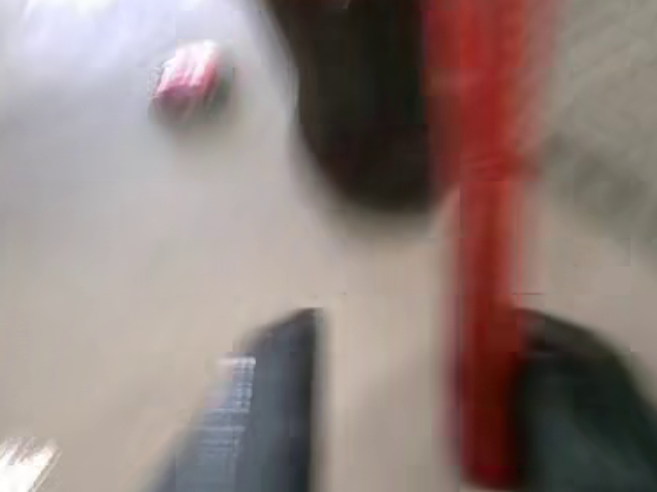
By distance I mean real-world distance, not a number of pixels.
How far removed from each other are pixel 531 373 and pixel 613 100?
0.160 m

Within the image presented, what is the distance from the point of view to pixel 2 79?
293 millimetres

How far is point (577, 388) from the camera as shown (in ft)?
0.234

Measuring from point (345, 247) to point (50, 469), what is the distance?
9.3 cm

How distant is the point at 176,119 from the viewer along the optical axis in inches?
9.91

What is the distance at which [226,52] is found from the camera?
27.2cm

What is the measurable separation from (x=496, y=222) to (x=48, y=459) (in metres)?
0.137

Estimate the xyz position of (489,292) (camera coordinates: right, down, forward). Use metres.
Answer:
(0.018, 0.005, 0.076)

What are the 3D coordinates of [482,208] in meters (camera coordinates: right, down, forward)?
(0.016, -0.004, 0.074)

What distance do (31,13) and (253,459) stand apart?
315 mm

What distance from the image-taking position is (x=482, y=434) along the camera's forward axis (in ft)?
0.261

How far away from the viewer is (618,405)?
2.71 inches

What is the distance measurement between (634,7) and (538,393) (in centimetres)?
21.1

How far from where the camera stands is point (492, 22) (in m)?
0.069

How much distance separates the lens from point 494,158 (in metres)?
0.072

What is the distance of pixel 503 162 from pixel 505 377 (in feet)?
0.079

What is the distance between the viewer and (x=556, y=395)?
7.1 centimetres

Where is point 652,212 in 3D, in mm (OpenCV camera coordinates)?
(83, -9, 179)
